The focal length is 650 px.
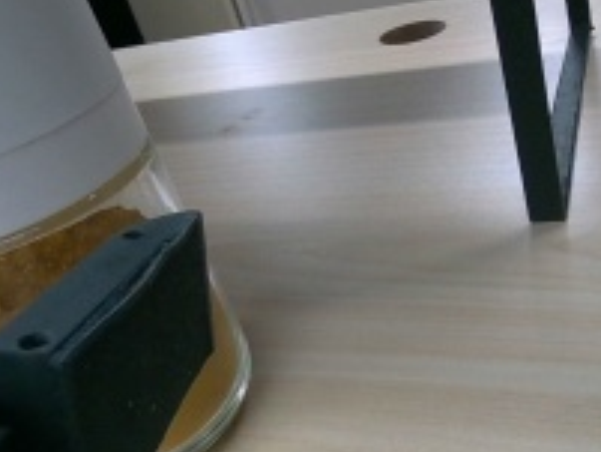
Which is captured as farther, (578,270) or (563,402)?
(578,270)

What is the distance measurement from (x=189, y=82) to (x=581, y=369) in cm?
29.4

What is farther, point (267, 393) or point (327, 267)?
point (327, 267)

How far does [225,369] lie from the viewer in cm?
12.0

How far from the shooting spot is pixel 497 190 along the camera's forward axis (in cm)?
16.7

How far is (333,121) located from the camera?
0.246m

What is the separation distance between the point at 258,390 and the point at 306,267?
1.61 inches

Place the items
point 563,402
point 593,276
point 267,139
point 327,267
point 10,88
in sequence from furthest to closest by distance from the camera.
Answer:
point 267,139 → point 327,267 → point 593,276 → point 563,402 → point 10,88

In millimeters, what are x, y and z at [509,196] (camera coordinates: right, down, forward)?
(54, -8, 162)

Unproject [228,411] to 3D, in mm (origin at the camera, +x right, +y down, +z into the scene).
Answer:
(-12, 33, 121)

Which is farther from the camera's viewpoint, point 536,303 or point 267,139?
point 267,139

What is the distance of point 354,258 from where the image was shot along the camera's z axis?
0.160 meters

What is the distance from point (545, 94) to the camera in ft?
0.416

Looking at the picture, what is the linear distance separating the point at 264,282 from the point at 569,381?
79 millimetres

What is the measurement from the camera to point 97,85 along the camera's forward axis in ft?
0.304

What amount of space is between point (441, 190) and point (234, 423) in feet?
0.282

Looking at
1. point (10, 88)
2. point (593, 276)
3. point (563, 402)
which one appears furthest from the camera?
point (593, 276)

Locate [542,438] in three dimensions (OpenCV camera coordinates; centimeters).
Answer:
(3.8, 3.4, 9.9)

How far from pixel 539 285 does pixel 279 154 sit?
125 millimetres

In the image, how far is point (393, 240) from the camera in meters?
0.162

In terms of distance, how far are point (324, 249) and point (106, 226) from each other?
8.0 cm

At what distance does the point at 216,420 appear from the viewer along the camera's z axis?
0.389 ft

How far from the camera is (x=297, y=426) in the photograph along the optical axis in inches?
4.69
